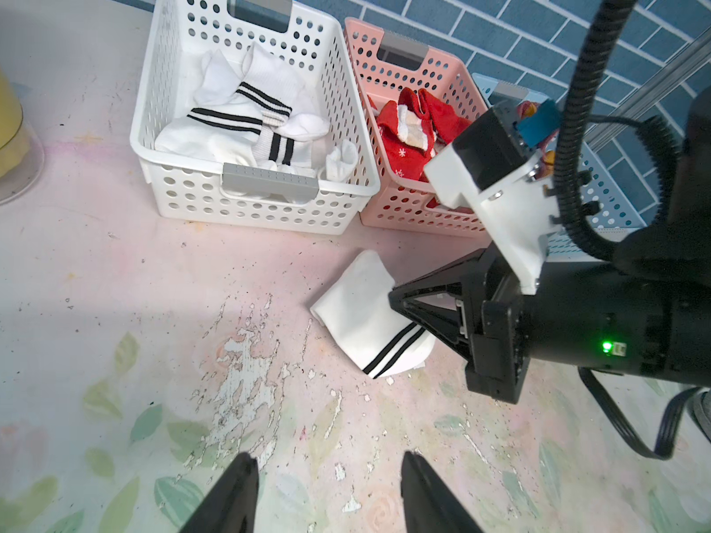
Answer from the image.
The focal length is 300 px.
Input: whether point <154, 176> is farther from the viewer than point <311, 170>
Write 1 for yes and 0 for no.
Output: 0
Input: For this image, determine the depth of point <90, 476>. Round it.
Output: Roughly 17 cm.
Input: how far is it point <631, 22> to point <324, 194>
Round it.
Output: Roughly 70 cm.
